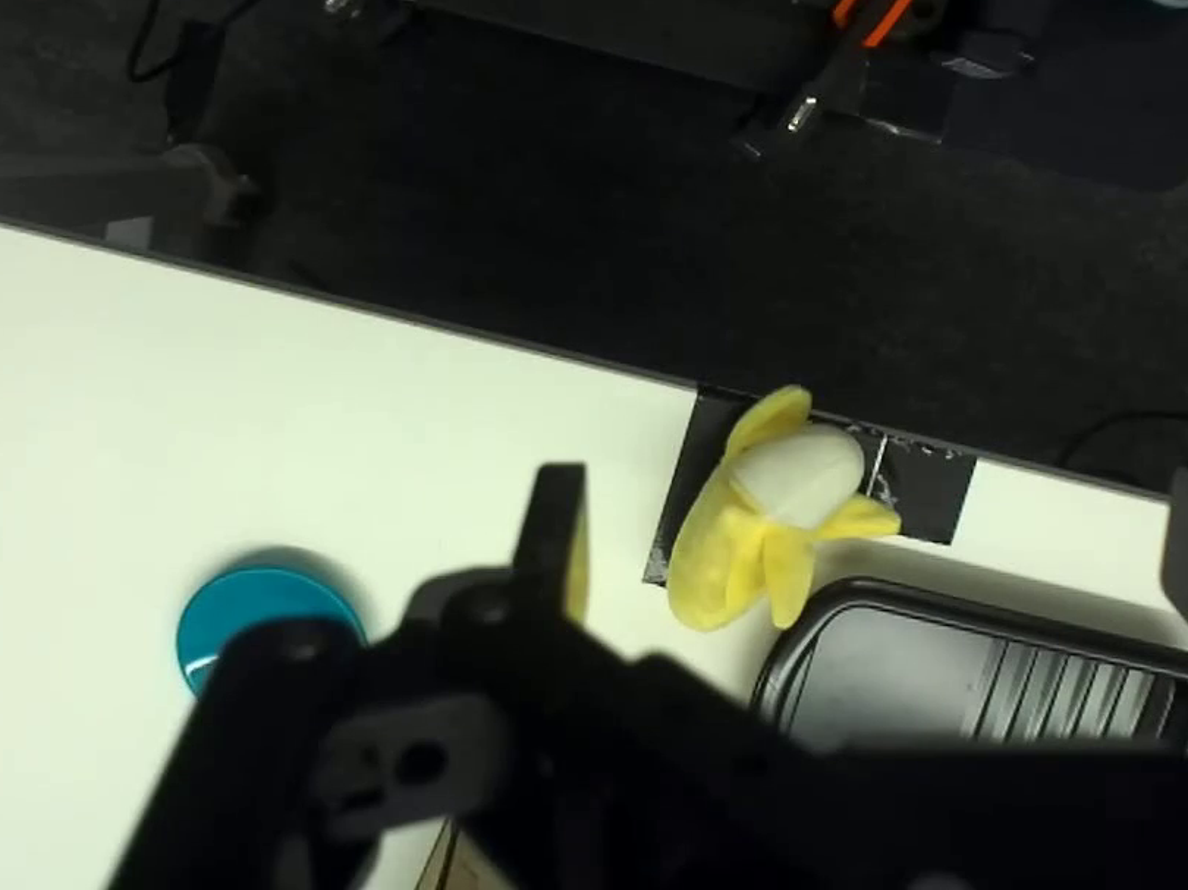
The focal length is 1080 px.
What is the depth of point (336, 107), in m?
1.31
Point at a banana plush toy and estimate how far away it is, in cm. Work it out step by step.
Position in the image: (781, 503)
Edges: (669, 601), (856, 443)
Size in pixels = sqrt((856 - 669)**2 + (601 - 443)**2) = 245 px
Real size ~ 11.7 cm
Depth = focal length * real size / size in pixels = 1080 * 11.7 / 245 = 51.6 cm
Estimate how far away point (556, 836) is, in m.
0.10
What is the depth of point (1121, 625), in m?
0.58
